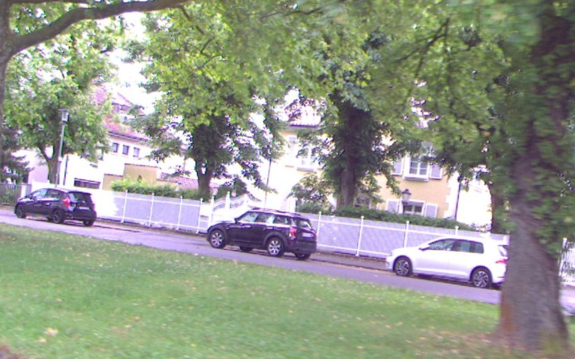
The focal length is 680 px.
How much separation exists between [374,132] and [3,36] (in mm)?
18633

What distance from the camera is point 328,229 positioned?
2894 cm

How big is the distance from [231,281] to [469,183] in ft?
64.8

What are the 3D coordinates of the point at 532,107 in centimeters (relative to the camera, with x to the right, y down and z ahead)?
(262, -75, 707)

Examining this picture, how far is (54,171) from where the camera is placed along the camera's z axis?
41.7 metres

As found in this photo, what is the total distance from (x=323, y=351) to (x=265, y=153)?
29.3 meters

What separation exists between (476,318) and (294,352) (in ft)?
14.6

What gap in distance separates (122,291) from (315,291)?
3251mm

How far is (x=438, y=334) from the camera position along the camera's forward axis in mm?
8125

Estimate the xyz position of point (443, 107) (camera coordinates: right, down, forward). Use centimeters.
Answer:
(272, -121, 1173)

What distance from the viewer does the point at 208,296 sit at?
1061cm

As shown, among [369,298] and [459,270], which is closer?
[369,298]

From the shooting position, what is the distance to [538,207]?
287 inches

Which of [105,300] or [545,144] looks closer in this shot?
[545,144]

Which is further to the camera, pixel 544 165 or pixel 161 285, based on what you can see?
pixel 161 285

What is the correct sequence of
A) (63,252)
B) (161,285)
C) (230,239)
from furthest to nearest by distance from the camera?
(230,239) → (63,252) → (161,285)

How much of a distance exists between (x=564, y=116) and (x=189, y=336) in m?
4.84

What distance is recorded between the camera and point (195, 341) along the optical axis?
7.46 meters

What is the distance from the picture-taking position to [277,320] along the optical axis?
895 cm

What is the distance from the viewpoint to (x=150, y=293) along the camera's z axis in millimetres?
10778

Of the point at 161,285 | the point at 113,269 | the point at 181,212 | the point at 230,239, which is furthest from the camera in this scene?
the point at 181,212

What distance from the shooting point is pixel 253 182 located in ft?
125

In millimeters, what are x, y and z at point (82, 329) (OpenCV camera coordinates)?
(-2262, 1632, 7949)
